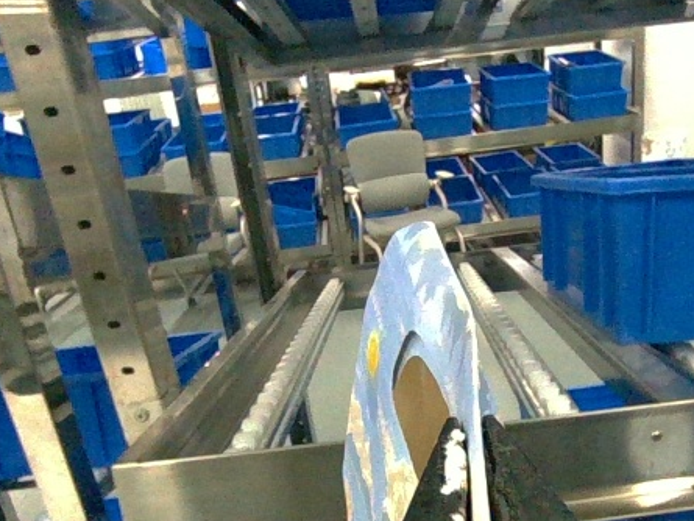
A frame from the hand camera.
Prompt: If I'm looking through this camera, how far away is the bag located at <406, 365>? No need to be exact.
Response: around 14 cm

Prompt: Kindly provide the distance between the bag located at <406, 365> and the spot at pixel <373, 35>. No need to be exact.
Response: around 118 cm

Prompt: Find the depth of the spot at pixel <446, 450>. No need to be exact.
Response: around 8 cm

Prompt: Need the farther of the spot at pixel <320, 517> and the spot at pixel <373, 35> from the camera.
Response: the spot at pixel <373, 35>

